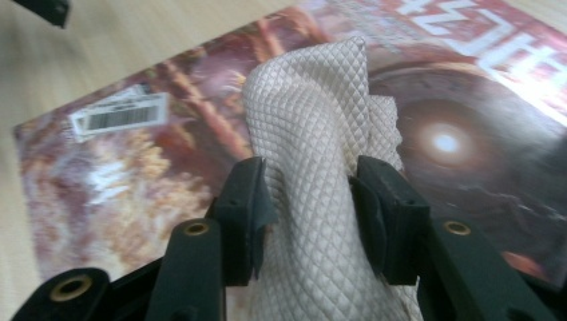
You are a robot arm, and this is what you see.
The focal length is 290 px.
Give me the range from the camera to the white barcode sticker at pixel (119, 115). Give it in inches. That's 5.5 in.
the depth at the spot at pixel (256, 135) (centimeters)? About 10.2 cm from the camera.
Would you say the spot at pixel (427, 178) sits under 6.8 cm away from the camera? no
